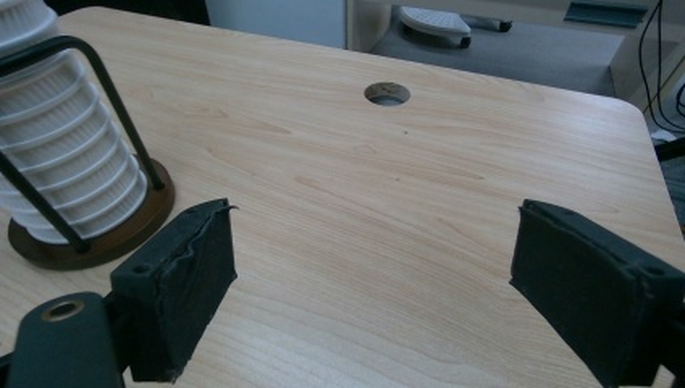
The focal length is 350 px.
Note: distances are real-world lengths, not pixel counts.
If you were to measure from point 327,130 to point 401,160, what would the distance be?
0.256ft

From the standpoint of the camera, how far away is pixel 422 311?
0.669 feet

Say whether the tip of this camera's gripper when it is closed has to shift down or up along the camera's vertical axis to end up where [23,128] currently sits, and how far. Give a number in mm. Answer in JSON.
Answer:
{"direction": "up", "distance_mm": 41}

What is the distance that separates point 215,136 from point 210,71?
13.3 cm

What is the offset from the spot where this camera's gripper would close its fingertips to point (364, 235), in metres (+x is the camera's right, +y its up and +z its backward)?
(0.007, -0.020, -0.130)

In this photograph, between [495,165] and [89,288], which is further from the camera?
[495,165]

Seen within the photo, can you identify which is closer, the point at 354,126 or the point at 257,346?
the point at 257,346

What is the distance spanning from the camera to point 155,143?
0.317 meters

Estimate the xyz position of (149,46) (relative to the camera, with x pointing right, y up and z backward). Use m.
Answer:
(-0.255, 0.198, -0.464)

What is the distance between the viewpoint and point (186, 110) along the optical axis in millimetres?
353

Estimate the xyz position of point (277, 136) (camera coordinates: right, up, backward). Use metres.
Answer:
(-0.059, 0.053, -0.322)

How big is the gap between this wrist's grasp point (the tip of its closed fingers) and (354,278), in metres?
0.115

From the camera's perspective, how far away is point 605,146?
1.014 feet

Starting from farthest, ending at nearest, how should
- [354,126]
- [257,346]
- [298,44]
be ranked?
[298,44]
[354,126]
[257,346]

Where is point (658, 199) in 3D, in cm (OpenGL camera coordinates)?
(24.0, -0.4, -26.3)

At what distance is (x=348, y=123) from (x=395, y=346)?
0.690 feet

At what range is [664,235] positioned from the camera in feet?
0.788

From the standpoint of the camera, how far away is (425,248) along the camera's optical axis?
0.769 feet

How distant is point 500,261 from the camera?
0.227m

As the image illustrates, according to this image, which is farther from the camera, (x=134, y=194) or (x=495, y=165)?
(x=495, y=165)

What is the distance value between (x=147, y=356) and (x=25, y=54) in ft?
0.553

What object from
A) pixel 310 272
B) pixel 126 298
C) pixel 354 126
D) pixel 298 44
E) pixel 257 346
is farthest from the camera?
pixel 298 44

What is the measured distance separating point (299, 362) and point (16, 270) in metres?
0.196

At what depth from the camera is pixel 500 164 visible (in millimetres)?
294

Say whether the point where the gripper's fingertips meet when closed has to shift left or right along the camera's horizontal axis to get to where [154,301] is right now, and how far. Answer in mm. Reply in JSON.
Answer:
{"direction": "left", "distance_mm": 41}

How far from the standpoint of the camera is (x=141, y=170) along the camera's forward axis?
0.267 m

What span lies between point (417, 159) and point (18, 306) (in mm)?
290
